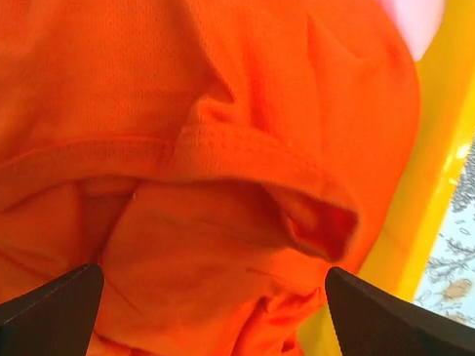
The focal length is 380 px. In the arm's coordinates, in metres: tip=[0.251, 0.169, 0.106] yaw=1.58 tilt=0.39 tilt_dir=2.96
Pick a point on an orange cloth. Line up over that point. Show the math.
Orange cloth: pixel (208, 143)
Spot straight below the gripper: (209, 255)
Gap right in the picture ≈ -0.001 m
Gap up in the picture ≈ 0.057 m
Picture right, in the arm's axes = (cos(yaw), sin(yaw)) = (cos(1.58), sin(1.58)) = (-0.009, 1.000)
Picture up, in the arm's axes = (-sin(yaw), cos(yaw)) = (-1.000, -0.009)
Move = gap right × picture right + gap up × picture up = -0.001 × (-0.009, 1.000) + 0.057 × (-1.000, -0.009) = (-0.057, -0.002) m
Target = tip + move = (0.251, 0.169) + (-0.057, -0.002) = (0.194, 0.167) m
Length of the move = √((-0.057)² + (-0.002)²) = 0.057 m
Already lined up (within 0.02 m)? 0.057 ≥ 0.02, so no
